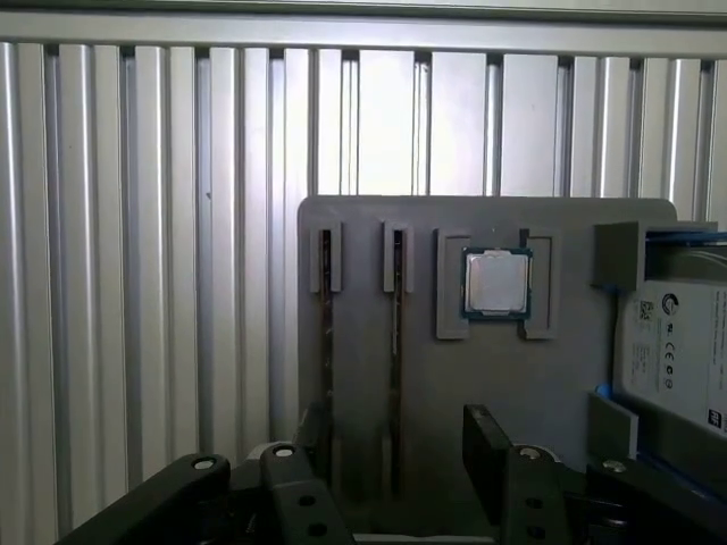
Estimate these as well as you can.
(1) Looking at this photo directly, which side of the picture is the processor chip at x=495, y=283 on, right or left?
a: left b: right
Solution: b
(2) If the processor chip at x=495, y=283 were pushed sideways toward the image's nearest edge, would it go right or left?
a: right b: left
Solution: a
